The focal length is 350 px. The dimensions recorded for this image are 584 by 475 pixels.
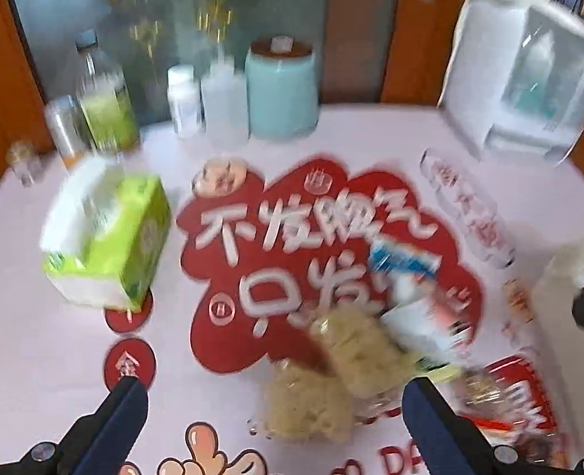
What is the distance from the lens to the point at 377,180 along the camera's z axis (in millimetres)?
461

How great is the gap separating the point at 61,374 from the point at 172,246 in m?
0.186

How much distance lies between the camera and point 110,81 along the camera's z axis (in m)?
0.402

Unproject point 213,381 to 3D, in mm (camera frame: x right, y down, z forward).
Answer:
(-69, 124, 278)

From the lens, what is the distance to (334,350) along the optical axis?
0.855 feet

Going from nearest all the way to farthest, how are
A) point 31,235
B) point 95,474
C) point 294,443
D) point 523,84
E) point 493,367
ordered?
point 95,474, point 294,443, point 493,367, point 31,235, point 523,84

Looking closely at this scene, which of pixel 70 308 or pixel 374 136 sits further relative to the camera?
pixel 374 136

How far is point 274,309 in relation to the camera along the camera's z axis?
1.074 ft

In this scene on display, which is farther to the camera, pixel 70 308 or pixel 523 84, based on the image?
pixel 523 84

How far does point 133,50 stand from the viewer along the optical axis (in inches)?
18.03

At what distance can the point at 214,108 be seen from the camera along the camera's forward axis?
447mm

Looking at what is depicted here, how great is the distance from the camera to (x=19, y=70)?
1.225 ft

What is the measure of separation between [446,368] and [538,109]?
1.587ft

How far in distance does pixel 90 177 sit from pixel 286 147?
11.31 inches

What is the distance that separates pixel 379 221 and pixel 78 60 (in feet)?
1.701

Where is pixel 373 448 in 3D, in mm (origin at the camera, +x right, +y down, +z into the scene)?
(72, 173, 246)

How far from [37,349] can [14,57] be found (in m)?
0.445

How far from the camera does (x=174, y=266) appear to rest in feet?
1.165

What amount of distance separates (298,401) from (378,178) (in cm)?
32.2

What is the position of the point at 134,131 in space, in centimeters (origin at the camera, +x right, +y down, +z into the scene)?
(-23.4, -16.8, 47.2)

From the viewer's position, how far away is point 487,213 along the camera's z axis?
43.9cm

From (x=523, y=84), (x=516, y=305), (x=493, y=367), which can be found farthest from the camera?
(x=523, y=84)

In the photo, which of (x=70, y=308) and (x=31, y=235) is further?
(x=31, y=235)
